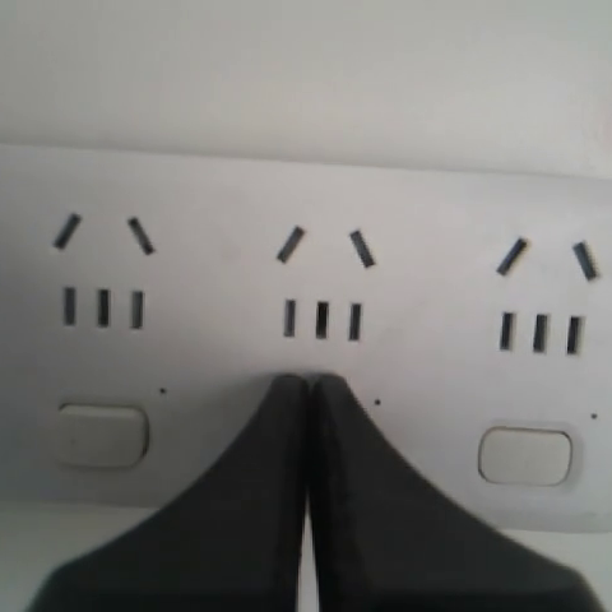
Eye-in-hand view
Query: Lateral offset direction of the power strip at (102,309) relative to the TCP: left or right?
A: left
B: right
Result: A: left
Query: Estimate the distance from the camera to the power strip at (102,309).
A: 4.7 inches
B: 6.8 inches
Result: A: 4.7 inches
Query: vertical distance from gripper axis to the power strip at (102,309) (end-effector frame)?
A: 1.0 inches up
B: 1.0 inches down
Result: A: 1.0 inches up
